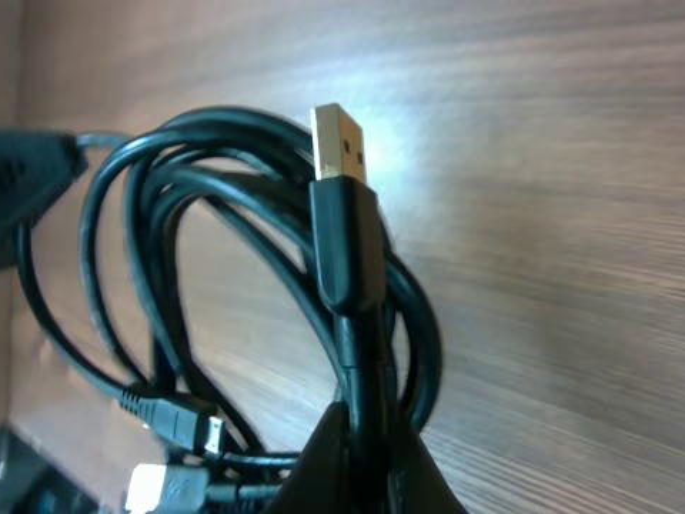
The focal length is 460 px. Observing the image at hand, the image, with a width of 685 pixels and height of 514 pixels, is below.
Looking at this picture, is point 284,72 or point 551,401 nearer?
point 551,401

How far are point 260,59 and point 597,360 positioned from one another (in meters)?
0.379

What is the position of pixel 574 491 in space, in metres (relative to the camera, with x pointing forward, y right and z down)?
(0.281, 0.146, 0.148)

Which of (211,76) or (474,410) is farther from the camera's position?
(211,76)

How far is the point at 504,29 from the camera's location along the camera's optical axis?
0.985ft

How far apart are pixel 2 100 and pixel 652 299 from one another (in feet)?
3.009

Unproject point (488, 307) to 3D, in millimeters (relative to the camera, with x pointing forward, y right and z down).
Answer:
(311, 100, 35)

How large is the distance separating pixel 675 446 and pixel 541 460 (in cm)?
7.8

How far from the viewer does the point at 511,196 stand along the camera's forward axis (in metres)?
0.300

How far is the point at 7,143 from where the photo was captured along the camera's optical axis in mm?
176

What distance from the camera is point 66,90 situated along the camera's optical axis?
675mm

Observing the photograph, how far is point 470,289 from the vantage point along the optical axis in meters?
0.320

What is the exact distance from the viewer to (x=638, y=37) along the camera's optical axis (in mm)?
254

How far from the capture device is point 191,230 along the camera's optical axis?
50.7 cm

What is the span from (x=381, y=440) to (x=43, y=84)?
838 mm

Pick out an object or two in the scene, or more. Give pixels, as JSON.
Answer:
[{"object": "gold USB plug", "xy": [340, 143]}, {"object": "cord", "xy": [348, 271]}]

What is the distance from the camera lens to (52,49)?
70.0 centimetres

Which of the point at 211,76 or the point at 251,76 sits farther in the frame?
the point at 211,76
